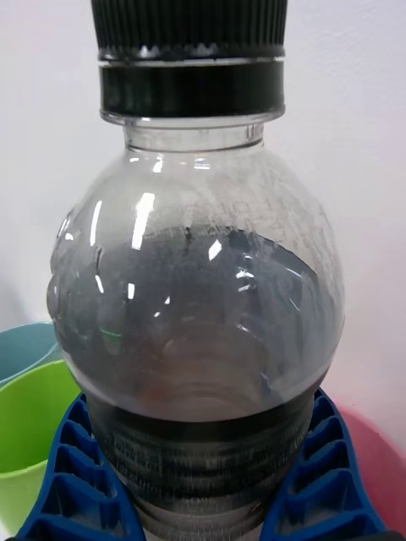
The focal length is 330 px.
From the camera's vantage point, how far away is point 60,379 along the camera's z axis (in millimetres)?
430

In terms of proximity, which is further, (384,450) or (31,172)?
(31,172)

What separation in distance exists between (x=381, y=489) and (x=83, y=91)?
1.647 feet

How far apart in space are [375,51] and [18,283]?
89.0 cm

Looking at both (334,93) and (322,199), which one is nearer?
(334,93)

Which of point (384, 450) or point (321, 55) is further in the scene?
point (384, 450)

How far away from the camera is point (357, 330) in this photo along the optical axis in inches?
11.13

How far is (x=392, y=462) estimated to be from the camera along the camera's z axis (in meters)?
0.24

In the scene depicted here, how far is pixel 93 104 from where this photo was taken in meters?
0.40

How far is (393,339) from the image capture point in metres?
0.27

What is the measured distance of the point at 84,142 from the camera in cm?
43.8

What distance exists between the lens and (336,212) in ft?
0.84

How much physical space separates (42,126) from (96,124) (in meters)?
0.14

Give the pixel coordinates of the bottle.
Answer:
(198, 314)

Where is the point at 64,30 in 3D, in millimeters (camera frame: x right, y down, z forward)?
(-157, -284, 383)

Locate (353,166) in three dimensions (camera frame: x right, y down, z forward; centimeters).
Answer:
(11.0, -7.7, 23.7)

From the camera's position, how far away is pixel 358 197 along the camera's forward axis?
242 mm

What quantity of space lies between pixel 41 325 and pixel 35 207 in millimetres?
230
